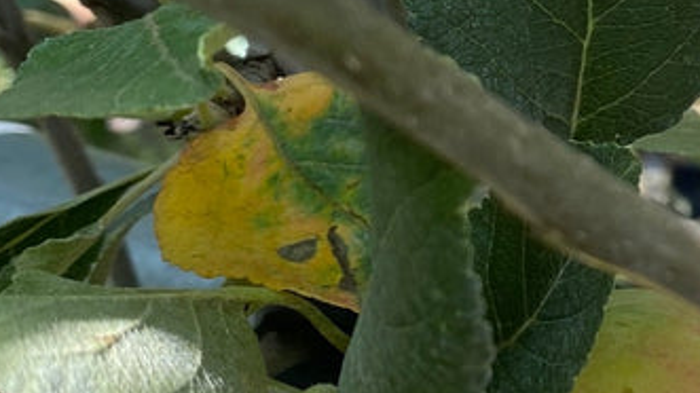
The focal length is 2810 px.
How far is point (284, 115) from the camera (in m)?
0.315
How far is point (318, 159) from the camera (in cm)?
31.3
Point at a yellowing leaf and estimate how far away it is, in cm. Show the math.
Location: (273, 193)
Edges: (216, 275), (343, 96)
Size in pixels = √((343 − 216)² + (275 − 96)²) = 219 px
Physical size ≈ 2.4 cm
Distance from the camera = focal length × physical size / size in pixels = 2810 × 2.4 / 219 = 30.8 cm
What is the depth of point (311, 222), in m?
0.312
